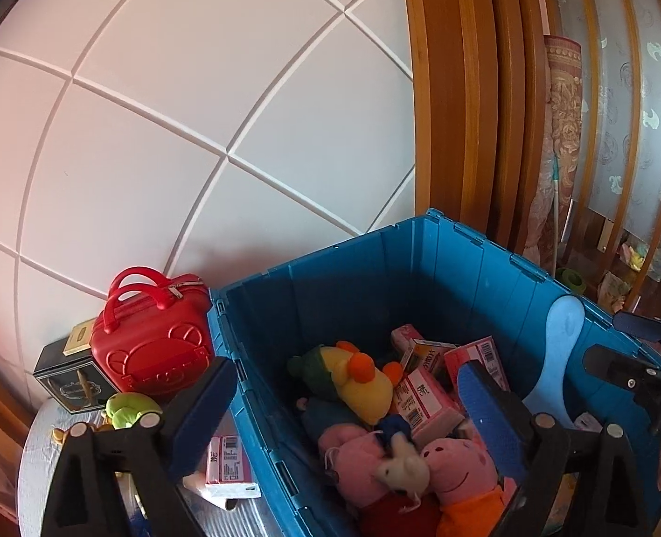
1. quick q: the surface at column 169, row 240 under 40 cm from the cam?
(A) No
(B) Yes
A
